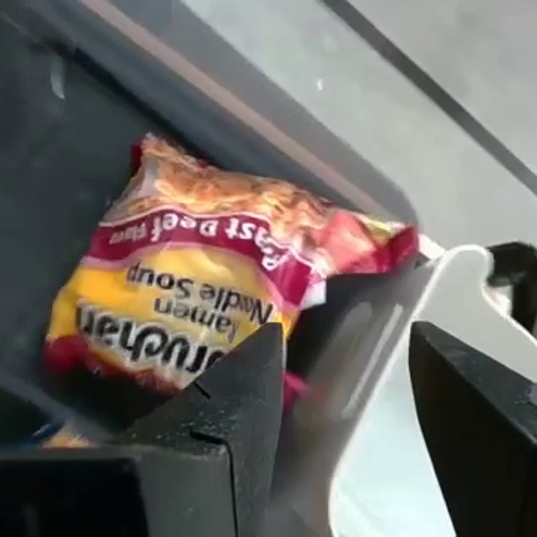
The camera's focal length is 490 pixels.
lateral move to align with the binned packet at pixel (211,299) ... left 4.7 centimeters
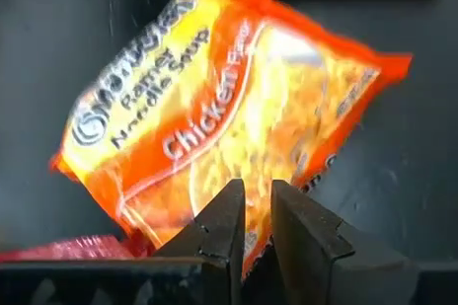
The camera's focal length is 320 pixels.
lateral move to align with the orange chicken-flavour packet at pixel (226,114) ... left 1.1 centimeters
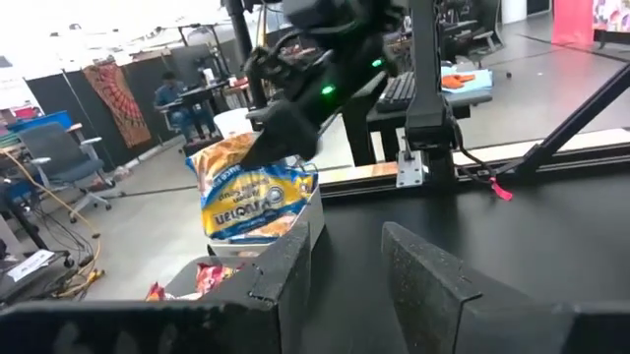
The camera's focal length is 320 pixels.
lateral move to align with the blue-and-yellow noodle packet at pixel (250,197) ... left 10.8 centimeters
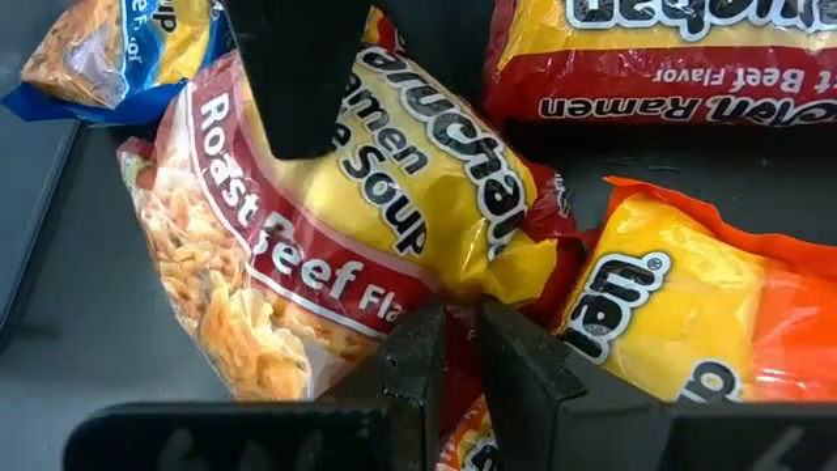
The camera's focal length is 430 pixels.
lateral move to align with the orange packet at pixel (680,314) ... right 4.6 centimeters
